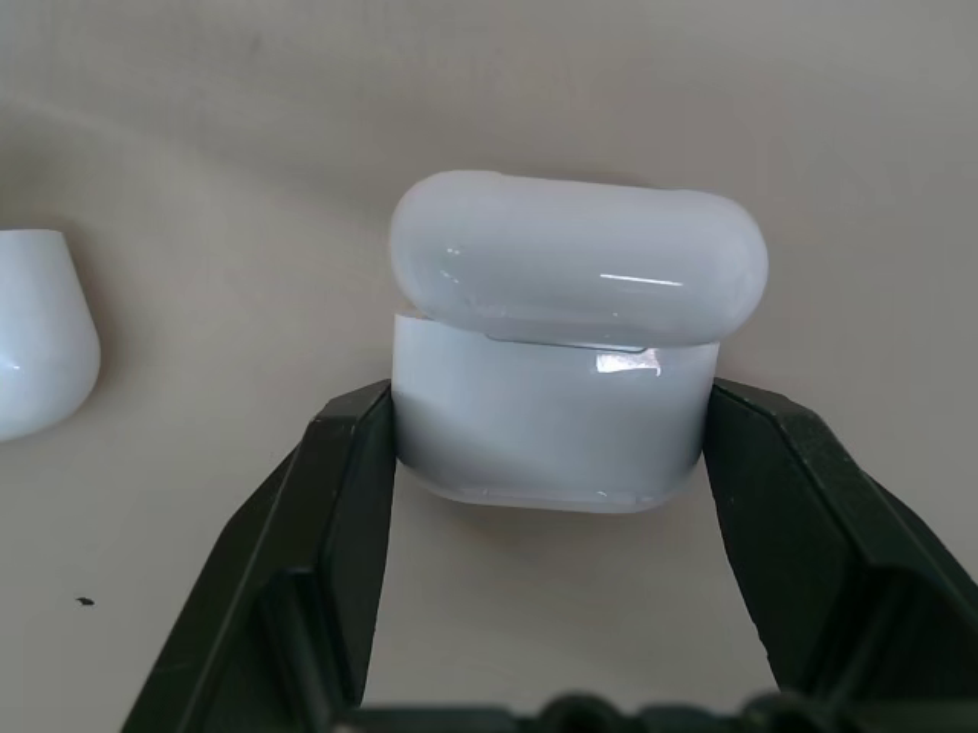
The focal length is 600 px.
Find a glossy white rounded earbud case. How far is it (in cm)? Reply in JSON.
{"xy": [578, 304], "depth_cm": 7.7}
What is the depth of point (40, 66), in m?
0.094
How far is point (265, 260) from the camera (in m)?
0.098
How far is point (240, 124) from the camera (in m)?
0.096
